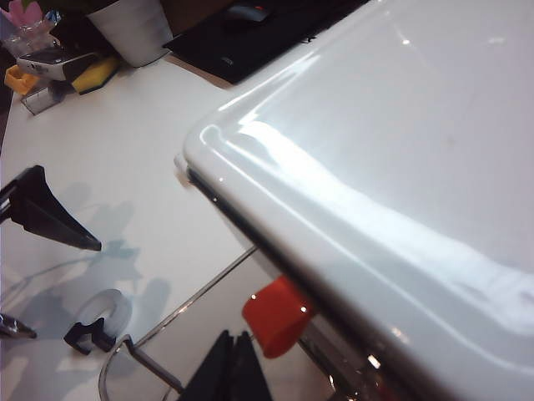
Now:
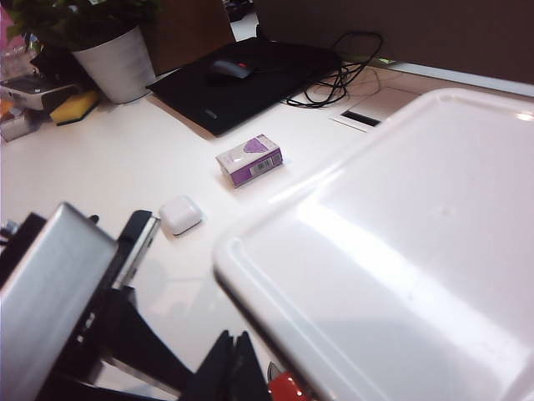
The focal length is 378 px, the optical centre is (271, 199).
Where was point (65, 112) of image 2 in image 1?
[86, 79]
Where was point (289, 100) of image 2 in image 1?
[310, 38]
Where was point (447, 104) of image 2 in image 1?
out of view
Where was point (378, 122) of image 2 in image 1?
hidden
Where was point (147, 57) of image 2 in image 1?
[162, 14]
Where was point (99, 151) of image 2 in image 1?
[120, 113]
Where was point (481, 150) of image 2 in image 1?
out of view
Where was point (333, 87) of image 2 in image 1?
hidden
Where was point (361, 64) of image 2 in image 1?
out of view
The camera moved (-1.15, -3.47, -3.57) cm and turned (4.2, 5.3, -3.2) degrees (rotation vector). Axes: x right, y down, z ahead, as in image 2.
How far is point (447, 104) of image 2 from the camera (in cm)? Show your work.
Same point in image 1: out of view, so can't triangulate
Estimated depth ≈ 20.7 cm
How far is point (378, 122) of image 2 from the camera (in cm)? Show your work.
Same point in image 1: hidden, so can't triangulate
Estimated depth ≈ 52.3 cm
